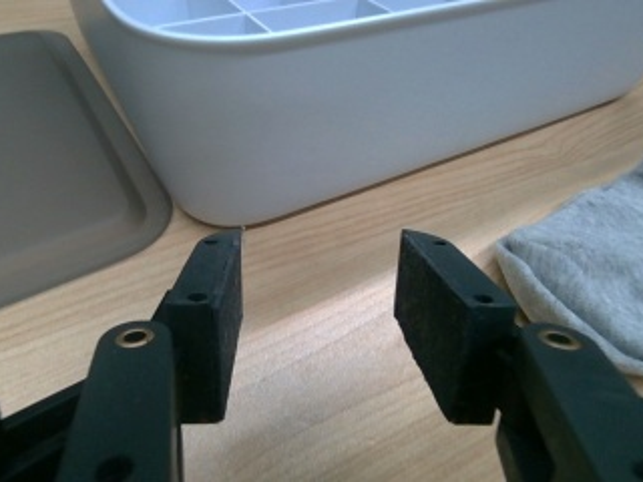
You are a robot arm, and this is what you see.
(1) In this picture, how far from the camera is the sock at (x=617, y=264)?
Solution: The camera sees the sock at (x=617, y=264) at a depth of 0.169 meters.
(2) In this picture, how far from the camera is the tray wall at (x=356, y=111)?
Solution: The camera sees the tray wall at (x=356, y=111) at a depth of 0.160 meters.
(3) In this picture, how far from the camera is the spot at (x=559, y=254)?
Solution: The camera sees the spot at (x=559, y=254) at a depth of 0.167 meters.
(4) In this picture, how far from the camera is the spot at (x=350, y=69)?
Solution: The camera sees the spot at (x=350, y=69) at a depth of 0.145 meters.
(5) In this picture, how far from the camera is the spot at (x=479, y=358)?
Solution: The camera sees the spot at (x=479, y=358) at a depth of 0.075 meters.
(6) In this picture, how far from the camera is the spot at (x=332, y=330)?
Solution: The camera sees the spot at (x=332, y=330) at a depth of 0.148 meters.
